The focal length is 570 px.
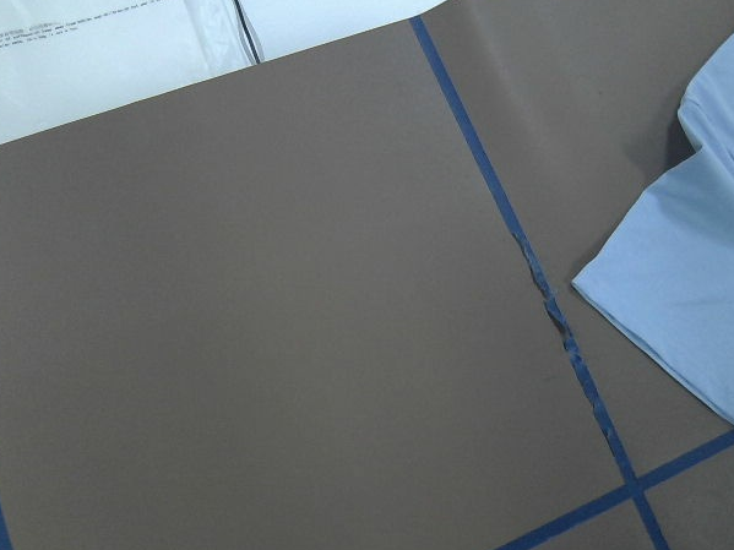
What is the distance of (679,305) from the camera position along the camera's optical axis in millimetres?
435

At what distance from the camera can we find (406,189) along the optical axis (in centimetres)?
43.9

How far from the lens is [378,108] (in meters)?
0.452

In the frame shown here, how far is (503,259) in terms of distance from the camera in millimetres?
433

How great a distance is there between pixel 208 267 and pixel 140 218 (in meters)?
0.062

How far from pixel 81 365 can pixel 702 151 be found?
0.476 m

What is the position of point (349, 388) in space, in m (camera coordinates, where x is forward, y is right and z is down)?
(0.401, -0.012, 0.080)

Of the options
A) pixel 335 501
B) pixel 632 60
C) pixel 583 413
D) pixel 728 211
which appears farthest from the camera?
pixel 632 60

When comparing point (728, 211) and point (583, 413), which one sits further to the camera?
point (728, 211)

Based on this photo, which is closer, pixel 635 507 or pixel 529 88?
pixel 635 507

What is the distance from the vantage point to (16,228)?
1.335 feet

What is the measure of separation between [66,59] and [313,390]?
0.409 meters

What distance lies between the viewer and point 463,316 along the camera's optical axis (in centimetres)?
42.0

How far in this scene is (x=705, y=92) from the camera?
0.481 metres

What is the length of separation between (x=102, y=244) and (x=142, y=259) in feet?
0.100

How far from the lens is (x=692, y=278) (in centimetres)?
44.1

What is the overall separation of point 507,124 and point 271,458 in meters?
0.312

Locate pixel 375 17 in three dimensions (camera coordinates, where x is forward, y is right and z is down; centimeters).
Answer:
(59.0, 0.9, -26.5)

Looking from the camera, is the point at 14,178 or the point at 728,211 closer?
the point at 14,178

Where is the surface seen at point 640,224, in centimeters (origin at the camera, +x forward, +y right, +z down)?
(44.8, 21.6, -4.0)

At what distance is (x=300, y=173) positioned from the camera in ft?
1.427

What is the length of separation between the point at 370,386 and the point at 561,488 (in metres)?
0.152

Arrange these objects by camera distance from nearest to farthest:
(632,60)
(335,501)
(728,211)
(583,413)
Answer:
(335,501) < (583,413) < (728,211) < (632,60)
